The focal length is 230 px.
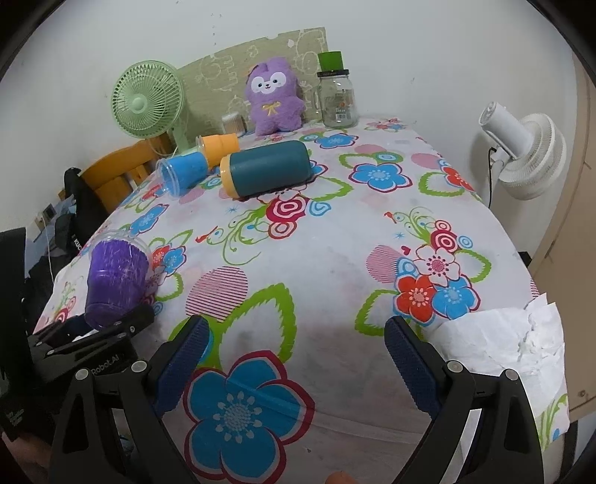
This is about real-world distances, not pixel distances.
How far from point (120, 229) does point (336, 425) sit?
45.1cm

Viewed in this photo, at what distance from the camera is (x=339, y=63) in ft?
1.162

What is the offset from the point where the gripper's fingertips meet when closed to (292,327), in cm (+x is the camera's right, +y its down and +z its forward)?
(-0.4, 1.2, 1.9)

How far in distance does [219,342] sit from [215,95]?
0.688 meters

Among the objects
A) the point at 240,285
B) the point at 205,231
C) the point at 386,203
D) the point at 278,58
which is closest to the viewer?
the point at 240,285

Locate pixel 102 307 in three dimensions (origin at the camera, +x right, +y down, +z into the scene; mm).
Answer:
(-163, 44, 138)

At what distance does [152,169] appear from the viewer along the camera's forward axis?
709mm

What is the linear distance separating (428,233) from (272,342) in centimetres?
16.1

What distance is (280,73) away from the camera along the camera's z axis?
440mm

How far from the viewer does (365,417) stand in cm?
9.7

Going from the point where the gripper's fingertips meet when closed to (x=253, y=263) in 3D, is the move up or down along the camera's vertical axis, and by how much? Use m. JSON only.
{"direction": "up", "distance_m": 0.029}

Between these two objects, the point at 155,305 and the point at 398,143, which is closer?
the point at 155,305

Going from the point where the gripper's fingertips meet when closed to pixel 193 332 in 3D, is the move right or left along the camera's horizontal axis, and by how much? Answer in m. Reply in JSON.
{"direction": "left", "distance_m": 0.049}

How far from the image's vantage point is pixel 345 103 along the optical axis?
0.413 metres

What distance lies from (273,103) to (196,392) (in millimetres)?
571

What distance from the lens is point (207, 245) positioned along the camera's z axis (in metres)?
0.233

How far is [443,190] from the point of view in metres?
0.225

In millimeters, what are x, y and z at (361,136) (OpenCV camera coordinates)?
(129, -235, 397)

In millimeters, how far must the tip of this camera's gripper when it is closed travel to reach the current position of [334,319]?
30

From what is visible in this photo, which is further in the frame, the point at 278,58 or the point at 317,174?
the point at 278,58

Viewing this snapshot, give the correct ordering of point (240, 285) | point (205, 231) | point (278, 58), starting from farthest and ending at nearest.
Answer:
point (278, 58) > point (205, 231) > point (240, 285)

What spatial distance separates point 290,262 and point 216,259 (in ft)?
0.249

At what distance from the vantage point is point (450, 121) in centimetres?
49.1

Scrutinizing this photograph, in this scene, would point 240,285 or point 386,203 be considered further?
point 386,203

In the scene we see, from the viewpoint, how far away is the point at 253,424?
0.104 meters

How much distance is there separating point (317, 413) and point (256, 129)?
23.38 inches

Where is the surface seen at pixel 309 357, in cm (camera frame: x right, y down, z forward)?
(0.8, 6.3, 13.0)
